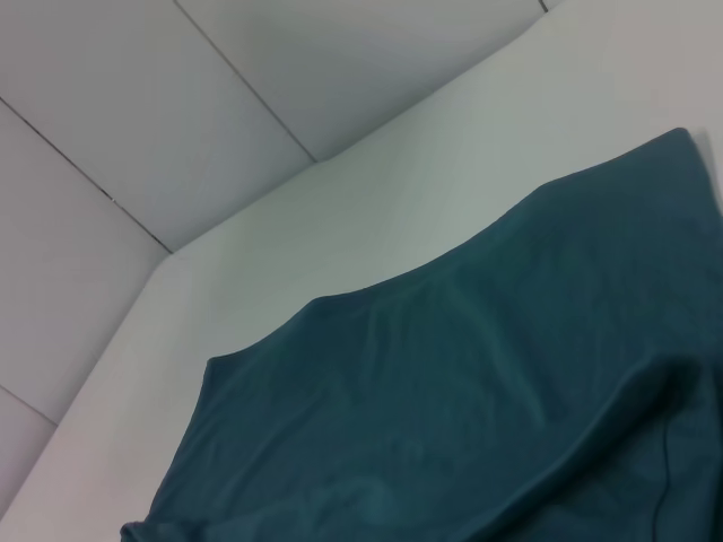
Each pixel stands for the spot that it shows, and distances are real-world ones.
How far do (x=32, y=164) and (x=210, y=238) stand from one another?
0.30 metres

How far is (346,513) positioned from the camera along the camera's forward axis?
1.494ft

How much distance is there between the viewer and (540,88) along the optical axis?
70.8cm

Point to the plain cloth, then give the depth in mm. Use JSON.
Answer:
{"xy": [476, 428], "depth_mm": 428}

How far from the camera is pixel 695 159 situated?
47.0cm

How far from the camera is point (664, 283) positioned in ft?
1.35

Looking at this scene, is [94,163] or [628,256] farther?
[94,163]

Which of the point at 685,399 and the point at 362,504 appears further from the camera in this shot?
the point at 362,504

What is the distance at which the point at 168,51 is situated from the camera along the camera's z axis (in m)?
0.95

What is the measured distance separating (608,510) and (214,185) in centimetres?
89.8

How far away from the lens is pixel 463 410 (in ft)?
1.47

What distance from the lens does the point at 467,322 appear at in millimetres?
509

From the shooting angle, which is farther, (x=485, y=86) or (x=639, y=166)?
(x=485, y=86)

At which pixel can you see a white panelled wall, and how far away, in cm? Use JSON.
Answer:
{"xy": [168, 113], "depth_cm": 102.8}

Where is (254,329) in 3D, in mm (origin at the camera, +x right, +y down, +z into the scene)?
(-126, 62, 766)

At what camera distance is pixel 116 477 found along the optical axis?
2.436ft

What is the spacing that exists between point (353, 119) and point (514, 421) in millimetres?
646

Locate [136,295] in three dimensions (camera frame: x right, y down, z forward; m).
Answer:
(-0.399, 0.037, 1.184)

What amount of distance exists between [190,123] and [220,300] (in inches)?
11.90
